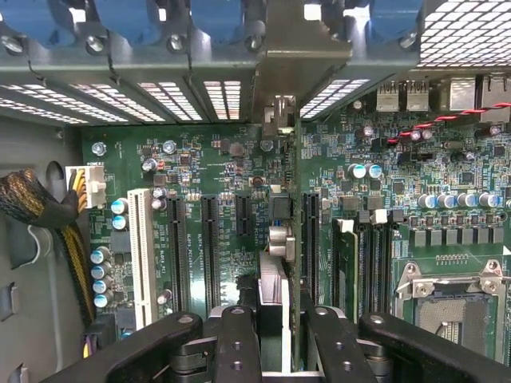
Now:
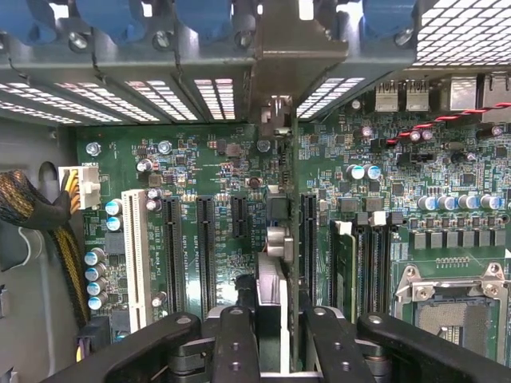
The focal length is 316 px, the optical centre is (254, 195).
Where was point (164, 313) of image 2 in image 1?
[169, 310]
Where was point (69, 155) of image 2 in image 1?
[74, 154]
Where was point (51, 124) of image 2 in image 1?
[58, 124]
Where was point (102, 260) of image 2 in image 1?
[108, 258]
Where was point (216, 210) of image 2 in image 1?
[220, 208]
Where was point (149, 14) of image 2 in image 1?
[164, 18]
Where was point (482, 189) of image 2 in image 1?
[481, 187]
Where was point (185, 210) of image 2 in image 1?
[190, 209]
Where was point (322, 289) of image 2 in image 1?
[325, 286]
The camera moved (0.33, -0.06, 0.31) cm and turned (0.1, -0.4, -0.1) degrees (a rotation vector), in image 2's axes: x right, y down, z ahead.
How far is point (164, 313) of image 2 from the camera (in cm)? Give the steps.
Match in image 1: (169, 310)
Lens distortion: small
Corrected for the turn = (169, 310) rotated by (-0.1, 0.4, 0.1) degrees = (171, 310)
Shift in x = 171 - 164 = 7 px, too small to triangulate
Estimated depth: about 19.2 cm
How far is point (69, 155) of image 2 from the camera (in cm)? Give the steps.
Match in image 1: (74, 154)
Lens distortion: small
Corrected for the turn = (74, 154) rotated by (-0.1, 0.4, 0.1) degrees = (77, 154)
Shift in x = 77 - 69 = 8 px, too small to triangulate
Estimated depth: about 18.5 cm
